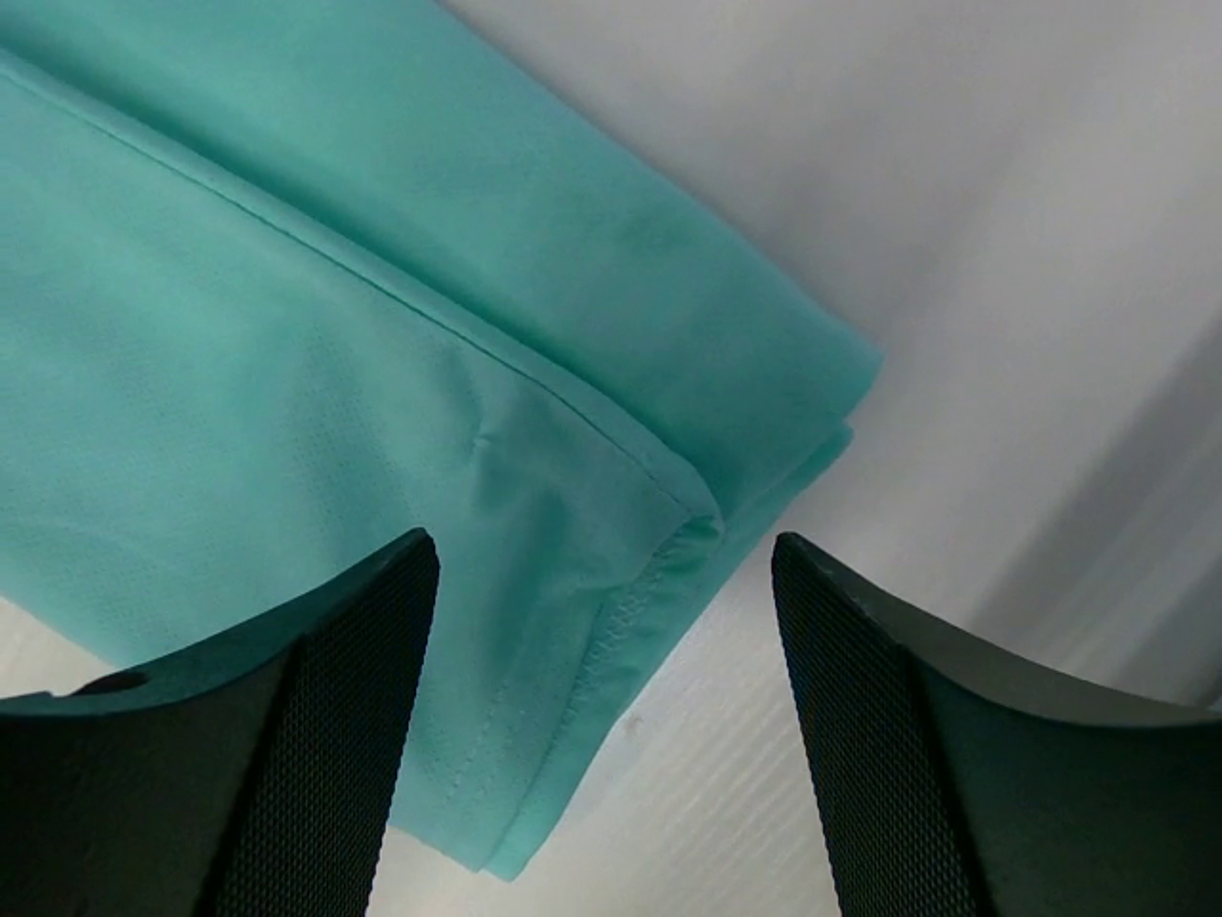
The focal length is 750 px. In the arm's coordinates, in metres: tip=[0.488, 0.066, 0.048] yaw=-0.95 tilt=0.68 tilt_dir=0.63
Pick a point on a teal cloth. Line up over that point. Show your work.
Teal cloth: pixel (340, 291)
Spot straight below the gripper: (602, 521)
Gap right in the picture: about -0.059 m
Gap up in the picture: about 0.050 m
Picture right, in the arm's axes = (cos(yaw), sin(yaw)) = (cos(-0.95), sin(-0.95)) = (0.582, -0.813)
Picture up, in the arm's axes = (-sin(yaw), cos(yaw)) = (0.813, 0.582)
Move = gap right * picture right + gap up * picture up = -0.059 * (0.582, -0.813) + 0.050 * (0.813, 0.582) = (0.006, 0.077) m
New position = tip + move = (0.488, 0.066) + (0.006, 0.077) = (0.494, 0.143) m
Length of the move = sqrt(0.006^2 + 0.077^2) = 0.077 m
Lined up already (within 0.02 m)? 0.077 >= 0.02, so no
